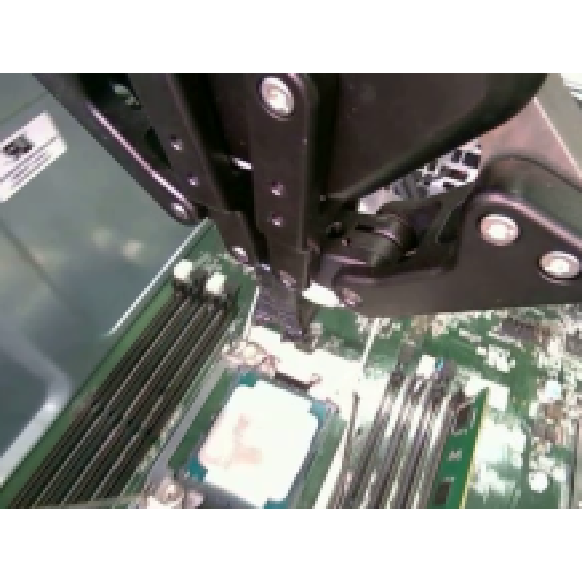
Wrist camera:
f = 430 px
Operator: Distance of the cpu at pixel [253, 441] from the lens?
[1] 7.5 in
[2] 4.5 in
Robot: [1]
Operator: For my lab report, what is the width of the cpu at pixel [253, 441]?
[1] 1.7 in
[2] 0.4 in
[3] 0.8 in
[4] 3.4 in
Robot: [1]
